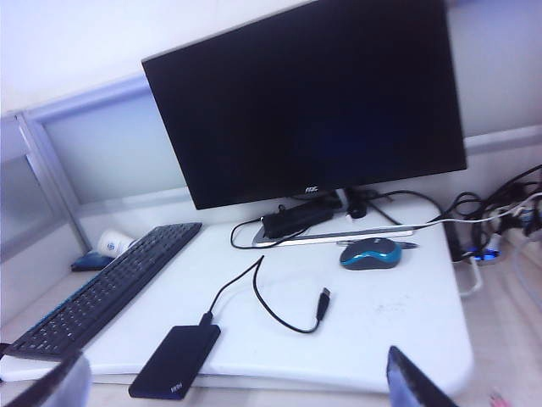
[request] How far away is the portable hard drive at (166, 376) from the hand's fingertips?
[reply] 17.6 inches in a straight line.
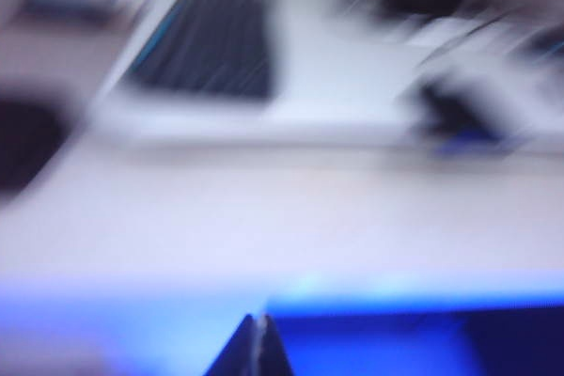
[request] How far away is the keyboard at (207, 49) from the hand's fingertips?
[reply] 16.7 inches in a straight line.
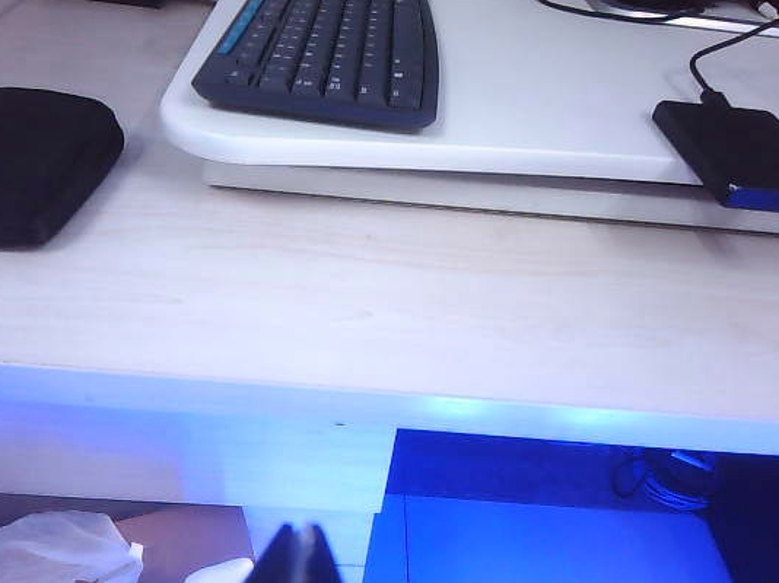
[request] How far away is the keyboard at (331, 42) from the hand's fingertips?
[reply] 15.9 inches in a straight line.
